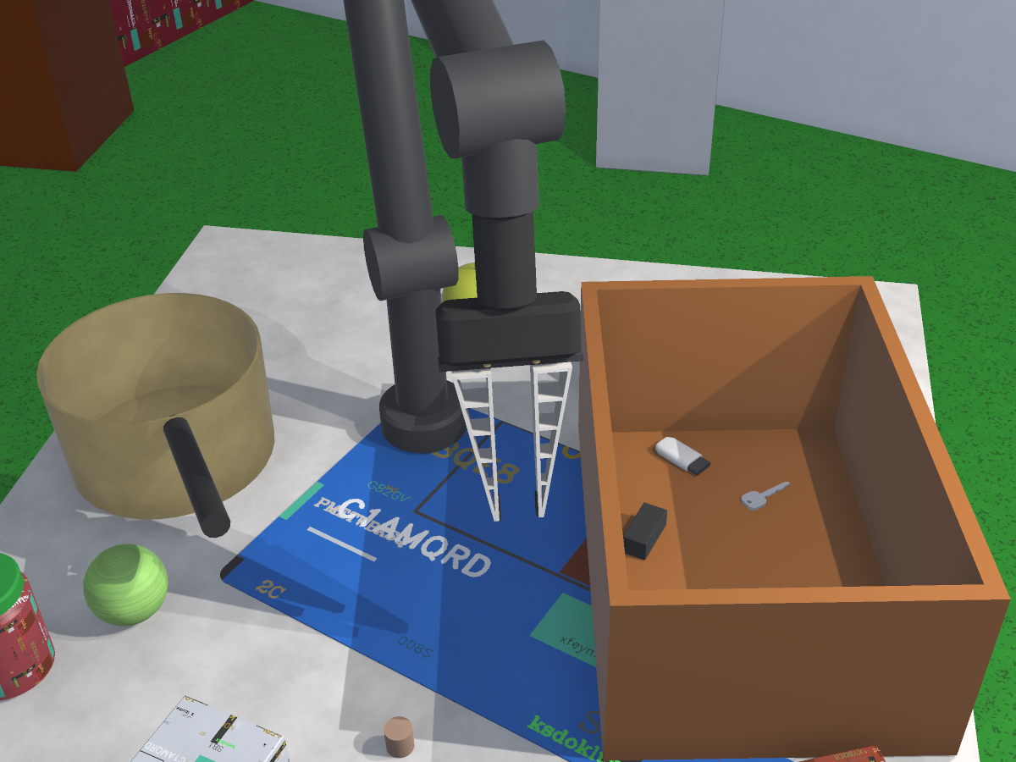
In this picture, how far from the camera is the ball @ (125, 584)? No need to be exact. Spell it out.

Ninety-eight centimetres.

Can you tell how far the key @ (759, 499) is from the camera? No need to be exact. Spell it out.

One hundred eleven centimetres.

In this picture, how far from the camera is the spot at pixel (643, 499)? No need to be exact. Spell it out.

One hundred twelve centimetres.

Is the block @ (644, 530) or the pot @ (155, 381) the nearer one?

The block.

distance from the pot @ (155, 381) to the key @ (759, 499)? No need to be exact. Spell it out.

Sixty-one centimetres.

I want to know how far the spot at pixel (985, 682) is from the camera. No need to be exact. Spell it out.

One hundred ninety-two centimetres.

